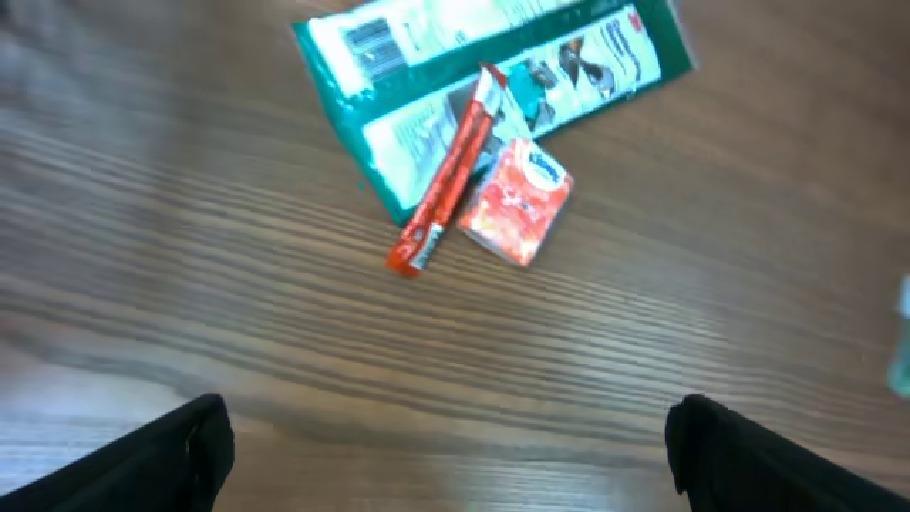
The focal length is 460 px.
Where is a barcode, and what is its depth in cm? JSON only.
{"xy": [377, 54], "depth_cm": 29.6}
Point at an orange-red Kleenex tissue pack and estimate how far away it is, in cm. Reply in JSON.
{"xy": [522, 191], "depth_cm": 30.8}
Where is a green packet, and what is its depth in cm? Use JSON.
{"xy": [583, 51], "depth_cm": 34.5}
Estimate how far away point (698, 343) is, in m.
0.387
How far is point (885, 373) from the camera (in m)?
0.452
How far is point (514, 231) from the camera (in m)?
0.307
